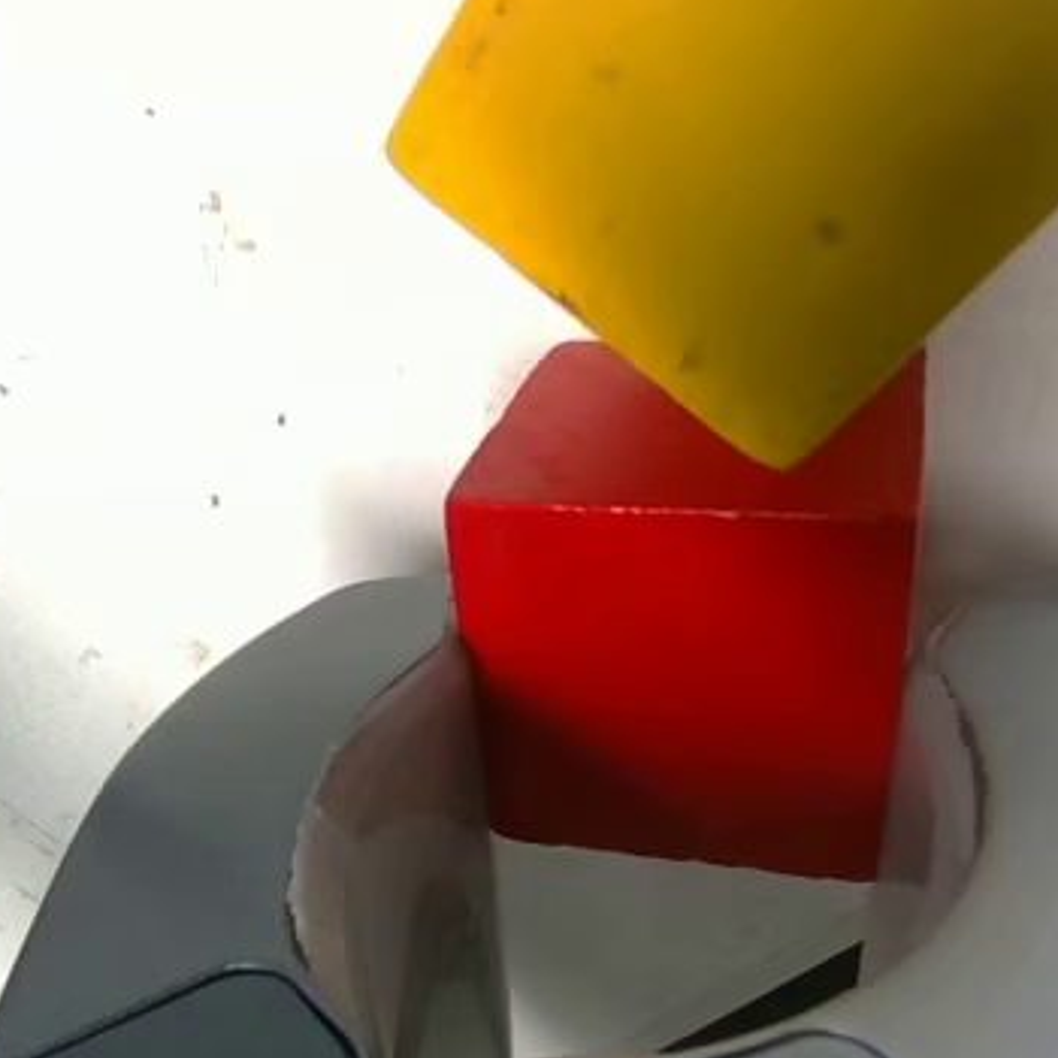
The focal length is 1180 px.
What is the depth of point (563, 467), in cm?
10.8
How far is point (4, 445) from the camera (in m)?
0.17
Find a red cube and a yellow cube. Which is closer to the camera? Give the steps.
Red cube: pixel (681, 615), depth ≈ 10.4 cm
Yellow cube: pixel (763, 170), depth ≈ 8.2 cm
Depths: 8.2 < 10.4
Closer to the camera: yellow cube
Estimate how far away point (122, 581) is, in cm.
17.5
